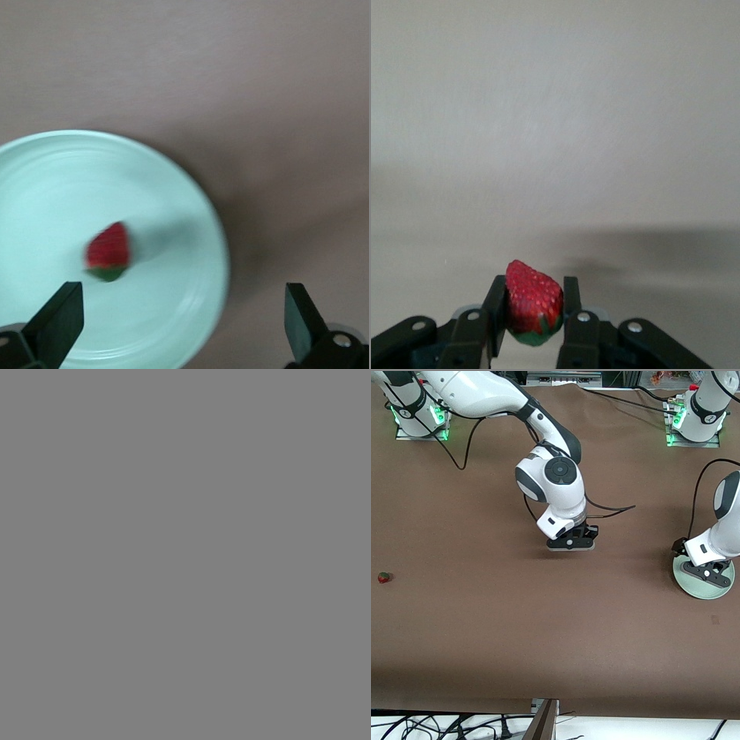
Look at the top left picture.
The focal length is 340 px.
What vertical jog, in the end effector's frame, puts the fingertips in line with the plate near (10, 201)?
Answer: 27mm up
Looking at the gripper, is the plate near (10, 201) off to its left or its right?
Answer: left
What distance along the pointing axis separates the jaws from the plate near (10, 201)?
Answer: 78mm
